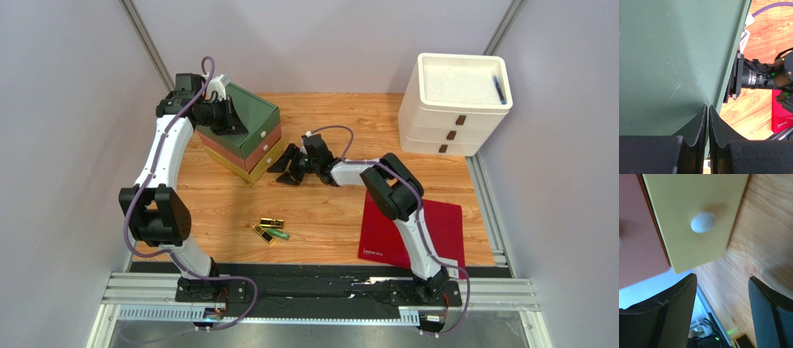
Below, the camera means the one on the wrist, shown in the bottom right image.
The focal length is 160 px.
**L/R offset to the white knob seen at <703, 221> from the tips? Measure in mm. Format: JSON Count right as positive.**
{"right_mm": -14}

**How far does the arm still need to advance before the fingertips are even with the white knob seen at <703, 221>? Measure in mm. Format: JSON**
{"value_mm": 21}

